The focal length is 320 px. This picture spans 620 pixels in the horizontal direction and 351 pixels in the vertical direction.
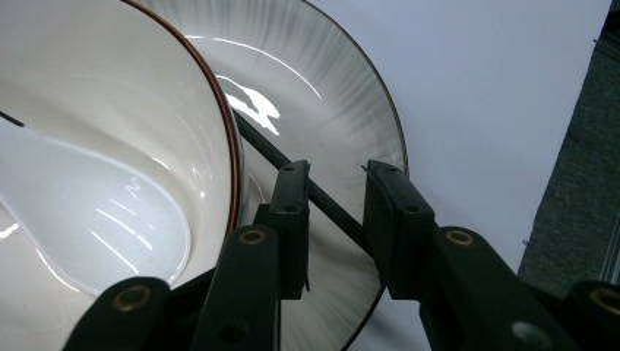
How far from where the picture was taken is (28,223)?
0.330 feet

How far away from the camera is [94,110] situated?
4.74 inches

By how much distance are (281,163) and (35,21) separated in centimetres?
9.1

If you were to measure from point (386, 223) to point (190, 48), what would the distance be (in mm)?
66

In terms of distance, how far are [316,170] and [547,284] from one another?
0.84m

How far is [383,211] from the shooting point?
0.08 metres

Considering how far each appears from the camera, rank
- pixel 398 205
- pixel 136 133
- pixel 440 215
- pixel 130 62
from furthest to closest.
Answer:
pixel 440 215, pixel 136 133, pixel 130 62, pixel 398 205

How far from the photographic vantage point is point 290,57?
14.5 cm

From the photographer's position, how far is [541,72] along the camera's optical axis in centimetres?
16.8

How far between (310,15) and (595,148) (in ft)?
3.20

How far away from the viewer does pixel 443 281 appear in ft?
0.20

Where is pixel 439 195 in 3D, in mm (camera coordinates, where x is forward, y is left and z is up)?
(150, -61, -9)

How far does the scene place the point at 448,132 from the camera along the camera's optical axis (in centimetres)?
15.7

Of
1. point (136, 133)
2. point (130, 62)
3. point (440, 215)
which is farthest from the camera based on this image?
point (440, 215)

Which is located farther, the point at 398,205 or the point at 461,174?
the point at 461,174

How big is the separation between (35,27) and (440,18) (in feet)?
0.58

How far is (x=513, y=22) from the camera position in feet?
0.57

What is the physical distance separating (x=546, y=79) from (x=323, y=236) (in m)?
0.14

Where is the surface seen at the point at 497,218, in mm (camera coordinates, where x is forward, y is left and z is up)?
(148, -88, -20)

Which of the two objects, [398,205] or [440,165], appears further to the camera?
[440,165]

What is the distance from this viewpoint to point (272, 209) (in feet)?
0.25

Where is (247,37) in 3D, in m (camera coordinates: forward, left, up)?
(0.147, 0.029, 0.064)

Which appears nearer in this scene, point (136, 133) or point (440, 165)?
point (136, 133)
